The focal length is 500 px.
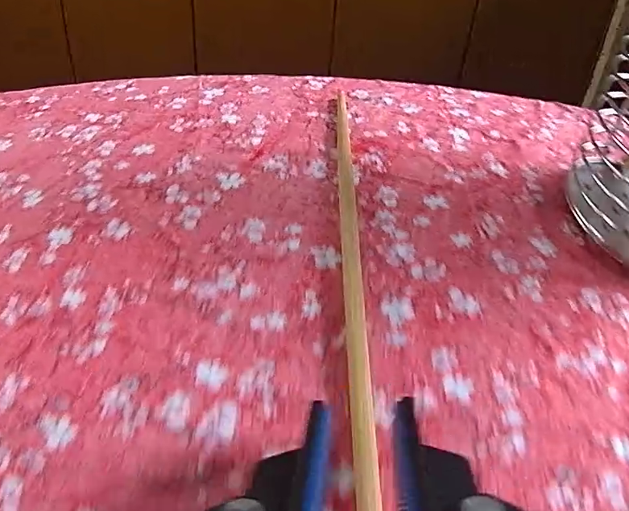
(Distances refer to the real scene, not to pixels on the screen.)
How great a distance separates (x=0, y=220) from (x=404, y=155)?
0.20 meters

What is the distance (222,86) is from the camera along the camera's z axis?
0.28 m

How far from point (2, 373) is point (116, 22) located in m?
1.30

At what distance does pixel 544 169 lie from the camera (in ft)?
0.79

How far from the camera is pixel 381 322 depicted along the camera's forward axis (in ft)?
0.56

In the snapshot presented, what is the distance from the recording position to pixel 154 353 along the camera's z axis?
0.16 meters

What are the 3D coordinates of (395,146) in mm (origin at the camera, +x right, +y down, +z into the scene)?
(39, -55, 242)

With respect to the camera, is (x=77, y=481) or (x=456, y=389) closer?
(x=77, y=481)

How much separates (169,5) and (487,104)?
1.14 m

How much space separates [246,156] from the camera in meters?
0.23

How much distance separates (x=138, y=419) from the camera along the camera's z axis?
0.14m

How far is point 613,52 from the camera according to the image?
1.13 metres

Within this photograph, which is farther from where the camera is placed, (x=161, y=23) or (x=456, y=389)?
(x=161, y=23)

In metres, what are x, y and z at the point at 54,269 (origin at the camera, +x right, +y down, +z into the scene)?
(-0.104, 0.004, 0.180)

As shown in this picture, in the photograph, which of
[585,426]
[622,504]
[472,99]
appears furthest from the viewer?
[472,99]

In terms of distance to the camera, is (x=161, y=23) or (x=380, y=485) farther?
(x=161, y=23)

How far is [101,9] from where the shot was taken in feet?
3.71

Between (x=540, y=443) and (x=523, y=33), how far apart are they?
4.504ft

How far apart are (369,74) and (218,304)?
1.28 meters

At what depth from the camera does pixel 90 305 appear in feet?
0.55

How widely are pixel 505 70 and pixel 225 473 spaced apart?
4.722 ft

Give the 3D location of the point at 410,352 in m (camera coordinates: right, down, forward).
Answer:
(0.032, 0.032, 0.161)

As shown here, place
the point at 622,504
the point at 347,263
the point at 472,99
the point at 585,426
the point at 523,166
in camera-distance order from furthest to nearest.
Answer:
the point at 472,99 > the point at 523,166 > the point at 347,263 > the point at 585,426 > the point at 622,504
